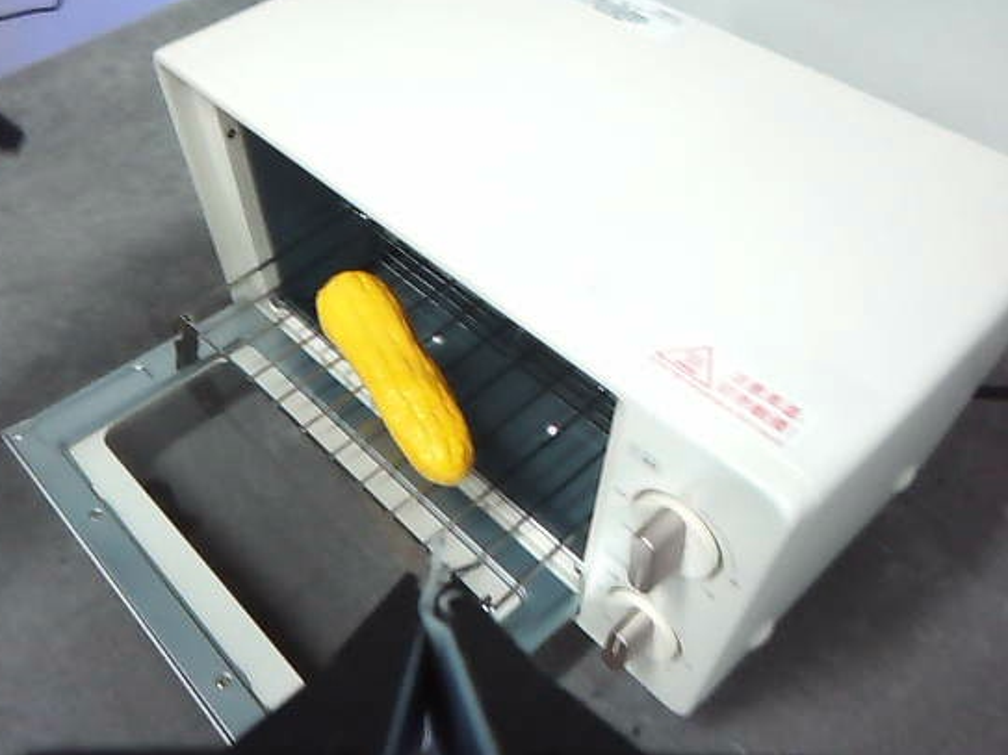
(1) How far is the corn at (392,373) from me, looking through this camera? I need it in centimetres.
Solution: about 39.7 centimetres
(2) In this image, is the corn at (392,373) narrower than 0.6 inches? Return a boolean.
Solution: false
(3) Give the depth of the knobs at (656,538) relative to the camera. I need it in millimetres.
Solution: about 279 millimetres
